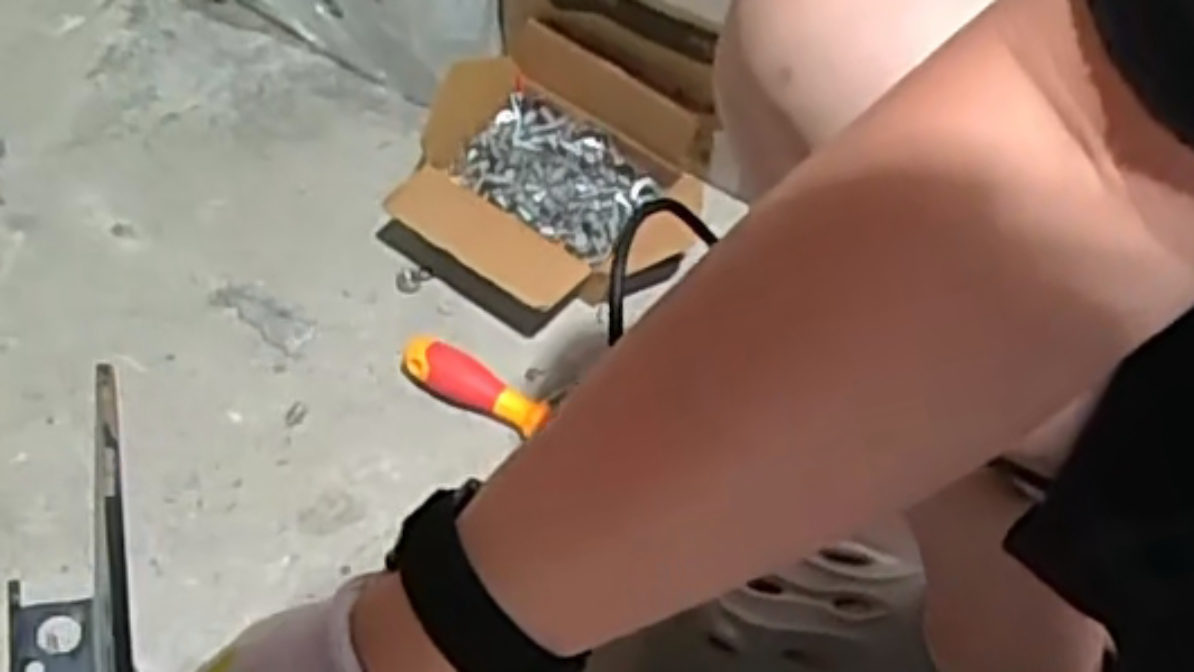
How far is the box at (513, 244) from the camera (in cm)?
93.2
